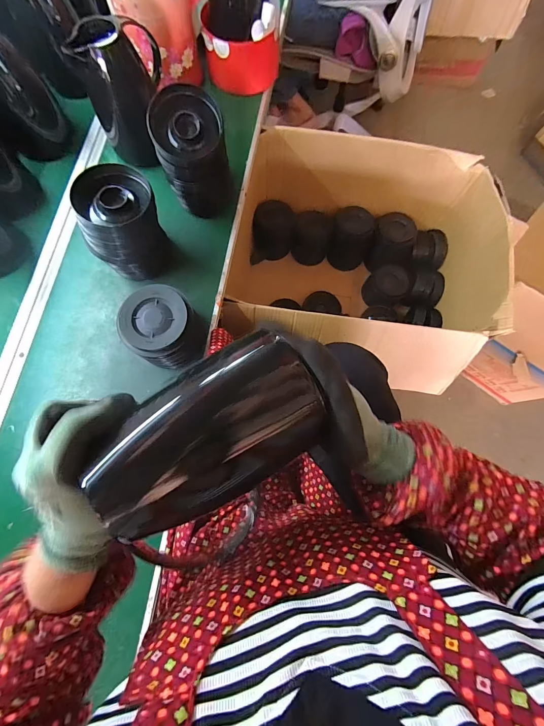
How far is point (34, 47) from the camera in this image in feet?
2.17

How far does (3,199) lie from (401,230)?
0.99 m

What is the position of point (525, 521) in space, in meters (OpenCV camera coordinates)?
(0.221, 0.138, 0.268)

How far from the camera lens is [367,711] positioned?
0.587ft

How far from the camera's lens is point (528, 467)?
5.061 ft

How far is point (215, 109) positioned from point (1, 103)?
427 mm

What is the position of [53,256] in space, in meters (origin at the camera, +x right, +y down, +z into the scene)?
(-0.446, -0.218, 0.628)

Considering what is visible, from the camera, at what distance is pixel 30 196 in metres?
0.66

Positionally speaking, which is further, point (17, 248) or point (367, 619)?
point (17, 248)

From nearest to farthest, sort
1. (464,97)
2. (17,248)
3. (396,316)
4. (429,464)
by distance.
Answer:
1. (429,464)
2. (17,248)
3. (396,316)
4. (464,97)

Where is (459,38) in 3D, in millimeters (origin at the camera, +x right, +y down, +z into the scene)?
(932, -1610, 1527)

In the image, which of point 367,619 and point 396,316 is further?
point 396,316

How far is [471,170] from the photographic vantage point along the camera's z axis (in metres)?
0.78

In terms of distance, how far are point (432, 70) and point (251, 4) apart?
1.59 metres

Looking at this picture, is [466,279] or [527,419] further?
[527,419]

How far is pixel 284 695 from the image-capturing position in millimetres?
198

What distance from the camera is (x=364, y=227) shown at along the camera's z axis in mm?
950

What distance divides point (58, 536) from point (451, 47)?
2445mm

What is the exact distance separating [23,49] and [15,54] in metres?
0.16

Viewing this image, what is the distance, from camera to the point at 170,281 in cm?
64.7

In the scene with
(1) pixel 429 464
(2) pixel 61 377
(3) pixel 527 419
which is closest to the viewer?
(1) pixel 429 464

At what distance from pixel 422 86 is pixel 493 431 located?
1886 mm

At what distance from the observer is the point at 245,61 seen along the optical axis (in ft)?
2.27
